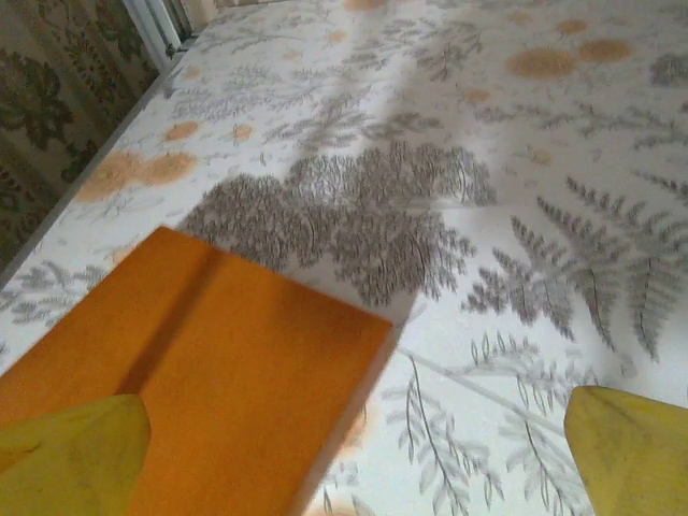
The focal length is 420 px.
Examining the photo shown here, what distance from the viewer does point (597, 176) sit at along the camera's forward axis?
196 mm

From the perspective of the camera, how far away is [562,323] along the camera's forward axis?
153mm

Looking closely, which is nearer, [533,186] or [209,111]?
[533,186]

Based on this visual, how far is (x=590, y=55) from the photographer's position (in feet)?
0.862

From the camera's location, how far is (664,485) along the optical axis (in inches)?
2.58

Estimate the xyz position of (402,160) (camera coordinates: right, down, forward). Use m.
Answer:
(0.029, -0.053, 0.225)

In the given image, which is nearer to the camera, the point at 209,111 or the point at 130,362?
the point at 130,362

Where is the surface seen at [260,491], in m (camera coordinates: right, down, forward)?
(-0.025, 0.067, 0.120)

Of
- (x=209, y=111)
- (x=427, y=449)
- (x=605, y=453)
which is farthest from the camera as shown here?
(x=209, y=111)

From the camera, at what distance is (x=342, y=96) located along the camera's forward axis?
0.275 meters

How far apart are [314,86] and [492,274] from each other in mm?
191

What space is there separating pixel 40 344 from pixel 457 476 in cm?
15.8

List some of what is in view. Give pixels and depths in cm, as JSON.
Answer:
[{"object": "orange block", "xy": [237, 366], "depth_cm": 14.4}]

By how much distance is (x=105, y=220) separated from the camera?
23.1 centimetres

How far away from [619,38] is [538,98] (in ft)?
0.290

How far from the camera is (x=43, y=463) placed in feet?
0.211

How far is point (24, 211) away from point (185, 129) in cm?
14.1

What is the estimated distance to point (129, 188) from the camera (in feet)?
0.809
